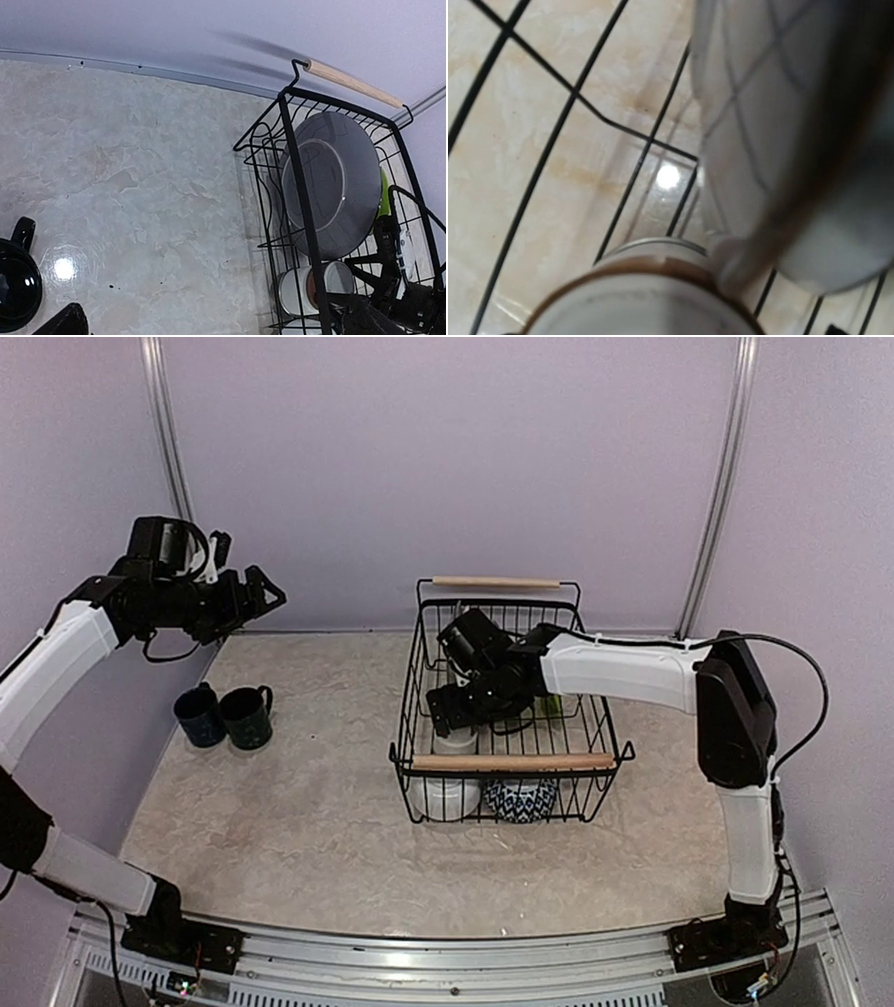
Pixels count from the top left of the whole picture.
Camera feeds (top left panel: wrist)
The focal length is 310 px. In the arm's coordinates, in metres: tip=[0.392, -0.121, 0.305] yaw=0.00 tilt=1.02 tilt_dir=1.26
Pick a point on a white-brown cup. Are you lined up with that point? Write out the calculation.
White-brown cup: at (304, 286)
Going straight down, the gripper lands at: (104, 316)
Offset right in the image: about 0.240 m
Offset up in the image: about 0.039 m
Image right, in the arm's axes = (cos(yaw), sin(yaw)) = (cos(0.00), sin(0.00)) = (1.000, 0.000)
Image up, in the arm's axes = (-sin(yaw), cos(yaw)) = (0.000, 1.000)
Move = offset right * image right + offset up * image up = 0.240 * (1.000, 0.000) + 0.039 * (0.000, 1.000) = (0.240, 0.039) m
New position = tip + move = (0.392, -0.121) + (0.240, 0.039) = (0.632, -0.082) m
Distance to move = sqrt(0.240^2 + 0.039^2) = 0.243 m
Lined up (within 0.02 m)? 0.243 >= 0.02, so no
